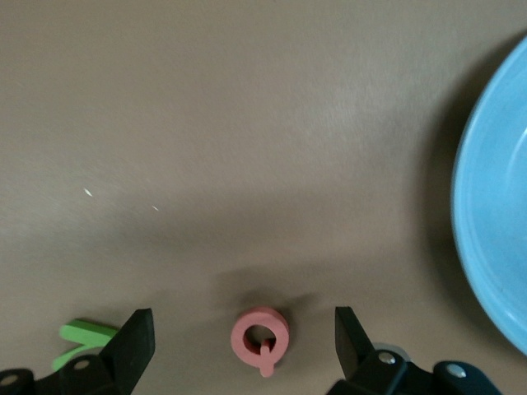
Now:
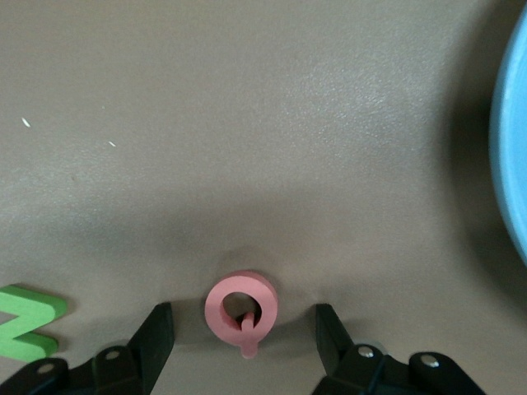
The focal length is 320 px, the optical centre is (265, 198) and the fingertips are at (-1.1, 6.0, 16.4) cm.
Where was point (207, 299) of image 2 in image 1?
[232, 331]
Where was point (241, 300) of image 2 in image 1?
[260, 332]
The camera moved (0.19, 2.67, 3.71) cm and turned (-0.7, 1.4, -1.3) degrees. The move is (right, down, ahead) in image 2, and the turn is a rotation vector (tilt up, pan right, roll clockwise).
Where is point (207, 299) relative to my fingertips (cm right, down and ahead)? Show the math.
Same point in image 1: (232, 331)
Lens distortion: small
With the camera's turn undone = (232, 331) rotated by (0.7, -1.4, 1.3) degrees = (221, 326)
Shift in y = 326 - 299 = 27 px
Pixels from centre = 326 - 198 = 128 px
Depth = (focal length * move down - pixels from centre * move ahead) / shift = (320 * 2.67 - 128 * 3.71) / 27 = (854.4 - 474.88) / 27 = 379.52 / 27 = 14.1 cm
Right of the camera = (x - centre x) * depth / focal length = (207 - 265) * 14.1 / 320 = -2.6 cm
Down from the camera = (y - centre y) * depth / focal length = (299 - 198) * 14.1 / 320 = 4.5 cm
From the fingertips = (right, down, depth) - fingertips = (-2.6, 4.5, 14.1) - (-1.1, 6.0, 16.4) = (-1.5, -1.5, -2.3) cm
Between the fingers? no
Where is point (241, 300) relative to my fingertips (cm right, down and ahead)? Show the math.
Same point in image 1: (260, 332)
Lens distortion: small
With the camera's turn undone = (260, 332) rotated by (0.7, -1.4, 1.3) degrees = (249, 327)
Shift in y = 327 - 300 = 27 px
Pixels from centre = 327 - 198 = 129 px
Depth = (focal length * move down - pixels from centre * move ahead) / shift = (320 * 2.67 - 129 * 3.71) / 27 = (854.4 - 478.59) / 27 = 375.81 / 27 = 13.9 cm
Right of the camera = (x - centre x) * depth / focal length = (241 - 265) * 13.9 / 320 = -1.0 cm
Down from the camera = (y - centre y) * depth / focal length = (300 - 198) * 13.9 / 320 = 4.4 cm
From the fingertips = (right, down, depth) - fingertips = (-1.0, 4.4, 13.9) - (-1.1, 6.0, 16.4) = (0.1, -1.6, -2.5) cm
Between the fingers? no
